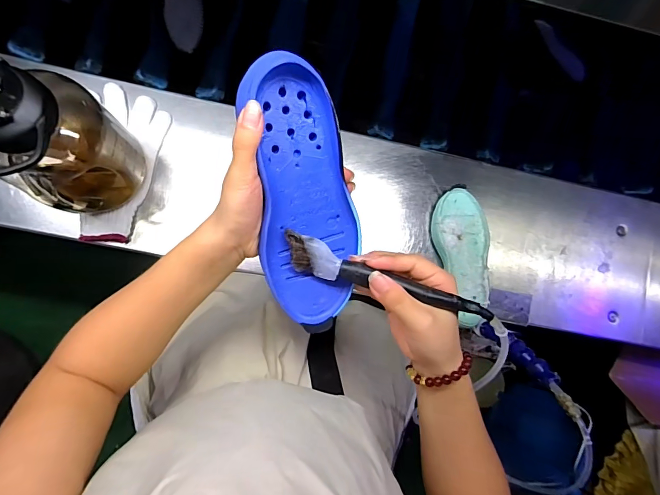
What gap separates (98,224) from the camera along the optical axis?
518mm

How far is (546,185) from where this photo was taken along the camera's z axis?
607 millimetres

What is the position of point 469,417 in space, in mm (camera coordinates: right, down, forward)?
(125, 152, 344)

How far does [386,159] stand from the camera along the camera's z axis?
58.4 centimetres

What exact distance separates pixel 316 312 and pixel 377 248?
0.28 m

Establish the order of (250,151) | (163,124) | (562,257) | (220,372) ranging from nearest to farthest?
(250,151) → (220,372) → (163,124) → (562,257)

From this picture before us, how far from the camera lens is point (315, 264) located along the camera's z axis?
1.052ft

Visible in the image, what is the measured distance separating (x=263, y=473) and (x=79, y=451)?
14.1cm

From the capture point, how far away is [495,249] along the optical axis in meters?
0.59

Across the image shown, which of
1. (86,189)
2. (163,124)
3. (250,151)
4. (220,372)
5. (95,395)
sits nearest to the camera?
(250,151)

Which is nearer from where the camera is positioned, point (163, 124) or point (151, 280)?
point (151, 280)

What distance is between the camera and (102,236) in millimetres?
515

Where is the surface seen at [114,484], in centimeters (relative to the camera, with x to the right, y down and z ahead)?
(-12.7, 14.0, 22.7)

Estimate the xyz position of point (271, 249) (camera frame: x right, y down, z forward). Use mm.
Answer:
(-48, 2, 320)

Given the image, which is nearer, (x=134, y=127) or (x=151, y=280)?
(x=151, y=280)

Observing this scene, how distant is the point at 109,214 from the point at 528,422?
121.9cm

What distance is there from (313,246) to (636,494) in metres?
0.81

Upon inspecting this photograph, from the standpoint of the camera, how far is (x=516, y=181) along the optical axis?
594 millimetres

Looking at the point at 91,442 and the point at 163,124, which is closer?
the point at 91,442

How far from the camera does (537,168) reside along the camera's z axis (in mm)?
666

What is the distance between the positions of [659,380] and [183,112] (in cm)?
105.3

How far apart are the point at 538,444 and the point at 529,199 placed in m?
0.87

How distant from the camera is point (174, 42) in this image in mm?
596
